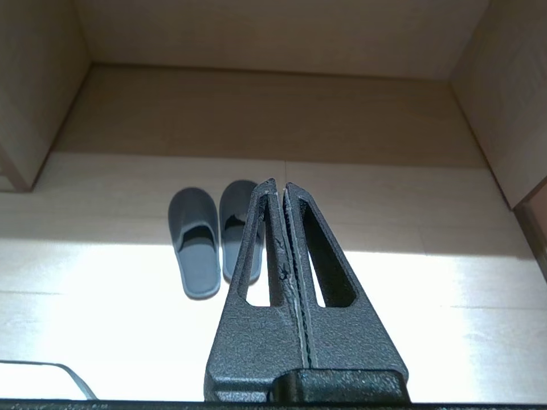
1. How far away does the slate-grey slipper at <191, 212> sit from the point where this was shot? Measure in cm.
Around 78.6 centimeters.
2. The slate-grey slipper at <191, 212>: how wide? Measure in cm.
Around 9.6 centimeters.
